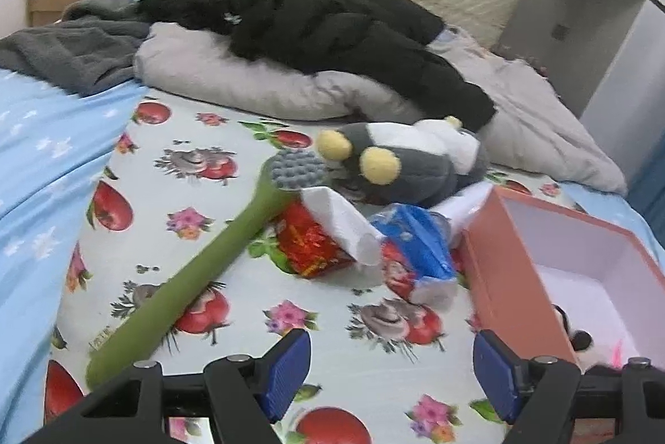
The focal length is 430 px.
### Depth to the long green plush stem at pixel (195, 281), please. Give it in m. No need to be exact. Number only.
0.40

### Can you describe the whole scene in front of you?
I'm looking at a surface covered with a white cloth printed with fruit and flowers, with light-blue bedding beside it. On it are a long green stick-like item with a bumpy grey head, a grey and white plush toy with yellow parts, a red packet, a blue packet and an open pink box. Dark clothing and rumpled pale bedding are piled at the back, and my dark gripper fingers show at the bottom.

### Planning a pinch grasp on the object at pixel (315, 238): how wide is it in m? No need to be exact. Number only.
0.06

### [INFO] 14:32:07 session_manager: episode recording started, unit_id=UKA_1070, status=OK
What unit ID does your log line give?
The unit ID in the log line is UKA_1070.

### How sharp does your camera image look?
Somewhat soft and blurry

### From the camera, how far is the grey penguin plush at pixel (411, 158) in m? No need to be exact. Number only.
0.60

